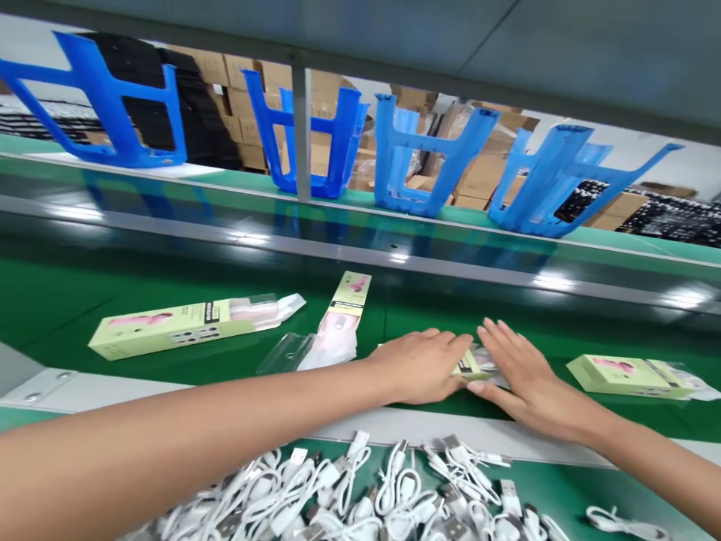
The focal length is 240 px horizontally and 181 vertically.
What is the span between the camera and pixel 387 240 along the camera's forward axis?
105.1cm

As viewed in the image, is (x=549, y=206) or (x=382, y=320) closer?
(x=382, y=320)

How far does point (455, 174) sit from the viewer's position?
0.794 m

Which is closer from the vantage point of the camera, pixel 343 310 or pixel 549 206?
pixel 343 310

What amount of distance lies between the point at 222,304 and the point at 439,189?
83.5 centimetres

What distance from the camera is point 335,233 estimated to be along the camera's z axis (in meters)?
1.040

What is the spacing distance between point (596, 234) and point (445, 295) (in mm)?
800

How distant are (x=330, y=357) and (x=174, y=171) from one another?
1.221 m

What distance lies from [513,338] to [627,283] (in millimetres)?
1325

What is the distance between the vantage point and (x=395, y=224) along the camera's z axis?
0.976 metres

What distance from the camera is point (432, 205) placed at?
35.96 inches

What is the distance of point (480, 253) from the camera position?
104.5 cm

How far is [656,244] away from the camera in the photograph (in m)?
1.026

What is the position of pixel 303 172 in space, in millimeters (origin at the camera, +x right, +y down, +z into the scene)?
(-190, -440, 821)

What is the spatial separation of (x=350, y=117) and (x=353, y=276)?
76.1 centimetres

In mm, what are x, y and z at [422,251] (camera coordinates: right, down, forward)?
(294, -115, 1080)

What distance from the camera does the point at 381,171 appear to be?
2.879 ft

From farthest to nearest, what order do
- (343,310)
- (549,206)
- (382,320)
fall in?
(549,206), (382,320), (343,310)

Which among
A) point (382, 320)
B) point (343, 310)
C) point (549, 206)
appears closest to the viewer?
point (343, 310)

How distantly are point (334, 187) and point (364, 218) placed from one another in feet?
0.651

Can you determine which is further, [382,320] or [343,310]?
[382,320]

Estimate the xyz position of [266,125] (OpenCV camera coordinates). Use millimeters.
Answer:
(-300, -621, 797)

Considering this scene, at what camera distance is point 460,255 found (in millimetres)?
1070
